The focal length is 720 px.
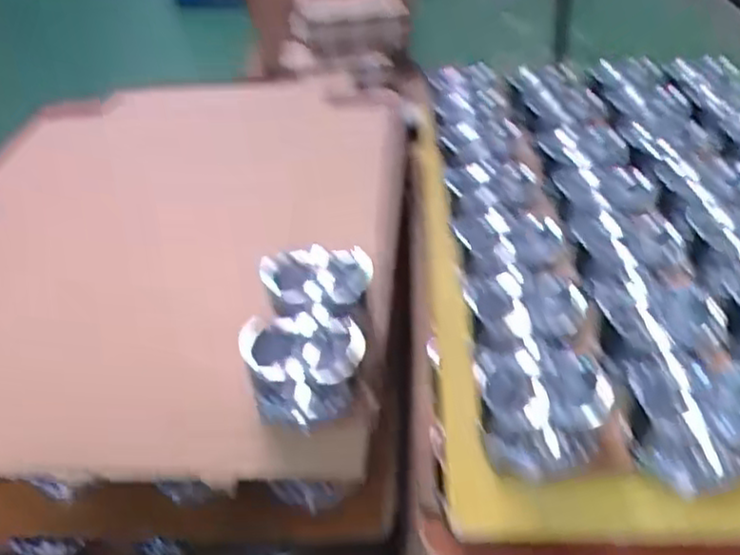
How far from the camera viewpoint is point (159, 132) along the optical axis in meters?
1.00

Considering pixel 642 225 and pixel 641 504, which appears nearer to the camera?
pixel 641 504

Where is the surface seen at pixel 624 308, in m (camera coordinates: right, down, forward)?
(0.186, 0.023, 0.530)

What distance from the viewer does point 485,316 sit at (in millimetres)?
541

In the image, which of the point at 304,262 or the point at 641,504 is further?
the point at 304,262

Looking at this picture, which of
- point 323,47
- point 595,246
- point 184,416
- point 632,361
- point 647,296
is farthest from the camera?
point 323,47

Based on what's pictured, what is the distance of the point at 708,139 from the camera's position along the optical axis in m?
0.75

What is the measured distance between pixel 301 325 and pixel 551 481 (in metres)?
0.20

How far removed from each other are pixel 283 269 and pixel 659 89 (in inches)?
20.31

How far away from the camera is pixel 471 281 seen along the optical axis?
58.5 centimetres

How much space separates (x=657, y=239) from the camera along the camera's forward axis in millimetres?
593

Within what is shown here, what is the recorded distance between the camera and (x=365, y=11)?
5.738 feet

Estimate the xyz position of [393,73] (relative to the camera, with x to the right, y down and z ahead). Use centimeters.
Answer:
(6.5, -57.0, 202.5)

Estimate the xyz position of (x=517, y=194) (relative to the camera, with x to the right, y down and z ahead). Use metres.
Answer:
(0.144, -0.081, 0.707)

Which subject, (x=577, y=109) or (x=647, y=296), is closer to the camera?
(x=647, y=296)

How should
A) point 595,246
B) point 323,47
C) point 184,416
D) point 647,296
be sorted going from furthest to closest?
1. point 323,47
2. point 184,416
3. point 595,246
4. point 647,296

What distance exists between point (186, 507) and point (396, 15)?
5.480 ft

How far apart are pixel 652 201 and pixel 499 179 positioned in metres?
0.14

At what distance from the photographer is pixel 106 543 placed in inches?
21.73

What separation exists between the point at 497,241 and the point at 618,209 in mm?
130

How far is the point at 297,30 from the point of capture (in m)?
1.85

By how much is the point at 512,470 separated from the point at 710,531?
127mm

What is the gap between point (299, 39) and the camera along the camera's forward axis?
1.89 meters
